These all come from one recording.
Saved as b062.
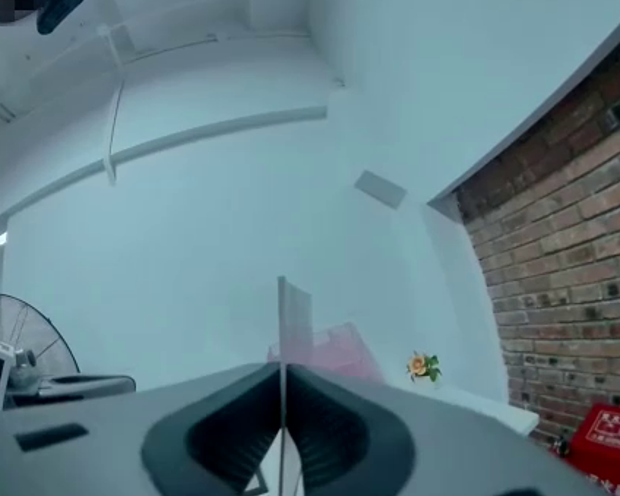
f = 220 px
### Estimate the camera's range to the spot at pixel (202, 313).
78.6 centimeters.

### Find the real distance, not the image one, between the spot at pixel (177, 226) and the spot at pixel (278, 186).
48.2 centimeters.

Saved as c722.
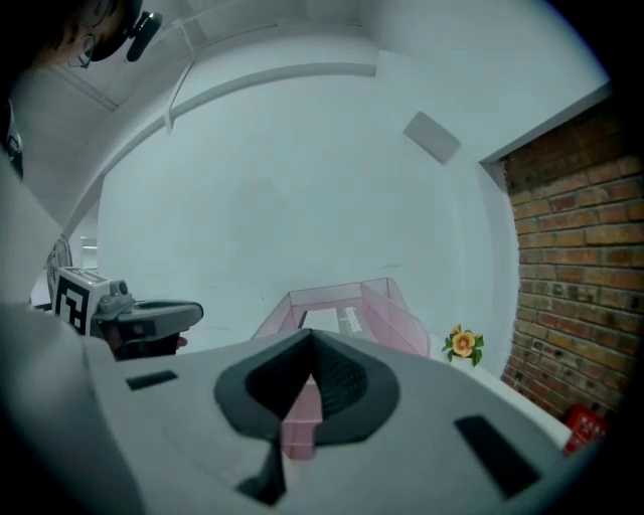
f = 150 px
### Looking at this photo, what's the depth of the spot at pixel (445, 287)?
49.7 centimeters.

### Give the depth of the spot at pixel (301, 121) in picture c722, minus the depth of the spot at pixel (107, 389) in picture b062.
34.4 centimeters.

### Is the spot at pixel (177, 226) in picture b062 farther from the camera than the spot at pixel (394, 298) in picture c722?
Yes.

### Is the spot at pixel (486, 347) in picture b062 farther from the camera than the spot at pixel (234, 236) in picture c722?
Yes.

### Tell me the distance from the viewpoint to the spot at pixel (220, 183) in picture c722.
50.3 centimeters.

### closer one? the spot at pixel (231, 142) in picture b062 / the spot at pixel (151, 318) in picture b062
The spot at pixel (151, 318) in picture b062.

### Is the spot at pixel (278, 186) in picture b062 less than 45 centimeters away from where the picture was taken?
No.

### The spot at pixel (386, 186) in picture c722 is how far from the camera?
50.0 centimeters.

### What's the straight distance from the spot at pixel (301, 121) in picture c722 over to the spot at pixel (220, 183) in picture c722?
41.3 centimeters.

